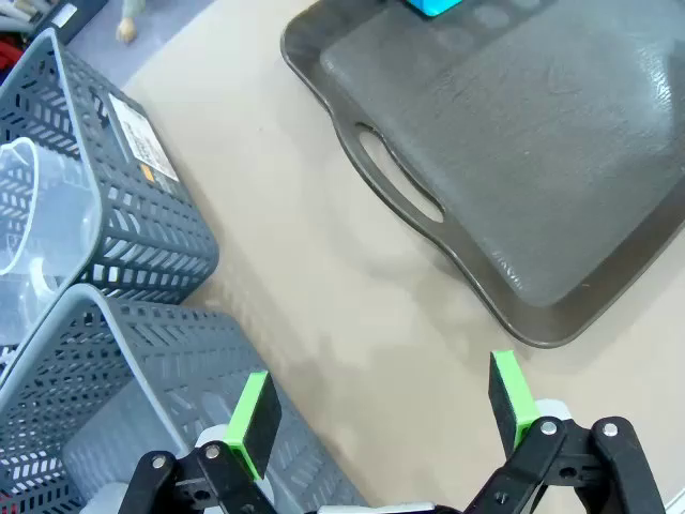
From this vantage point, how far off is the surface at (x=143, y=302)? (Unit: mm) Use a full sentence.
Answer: The depth of the surface at (x=143, y=302) is 179mm.
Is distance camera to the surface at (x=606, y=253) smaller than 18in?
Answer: yes
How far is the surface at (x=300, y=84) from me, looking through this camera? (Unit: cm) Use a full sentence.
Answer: The camera is separated from the surface at (x=300, y=84) by 28cm.
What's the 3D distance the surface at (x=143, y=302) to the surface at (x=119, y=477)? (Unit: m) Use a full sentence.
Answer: Going straight from the surface at (x=143, y=302) to the surface at (x=119, y=477) covers 0.23m.
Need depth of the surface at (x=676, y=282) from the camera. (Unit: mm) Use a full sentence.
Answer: The range from the camera to the surface at (x=676, y=282) is 199mm.
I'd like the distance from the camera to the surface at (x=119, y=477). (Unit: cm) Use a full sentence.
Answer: The depth of the surface at (x=119, y=477) is 28cm.
